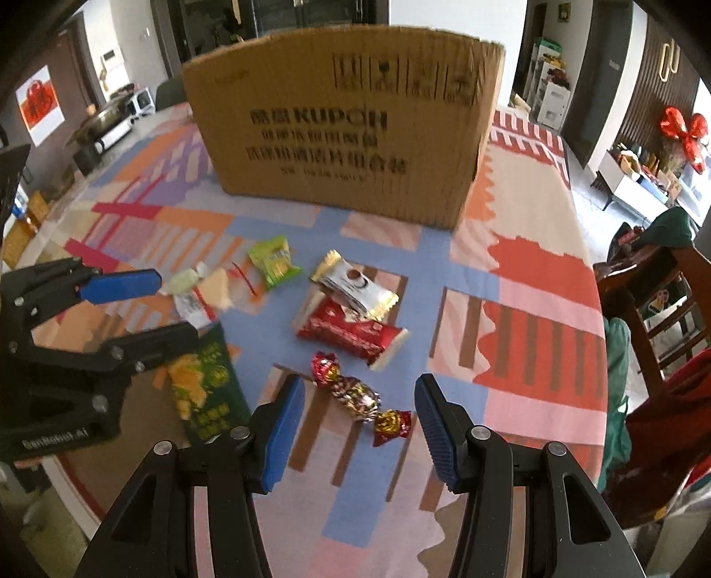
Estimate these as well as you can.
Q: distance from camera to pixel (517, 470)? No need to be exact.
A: 62 mm.
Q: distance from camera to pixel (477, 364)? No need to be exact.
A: 153 mm.
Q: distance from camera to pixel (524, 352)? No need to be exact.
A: 155 mm.
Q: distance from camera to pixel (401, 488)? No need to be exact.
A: 121 mm.
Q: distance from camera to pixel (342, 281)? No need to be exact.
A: 173 mm.
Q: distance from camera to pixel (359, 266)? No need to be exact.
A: 190 mm.
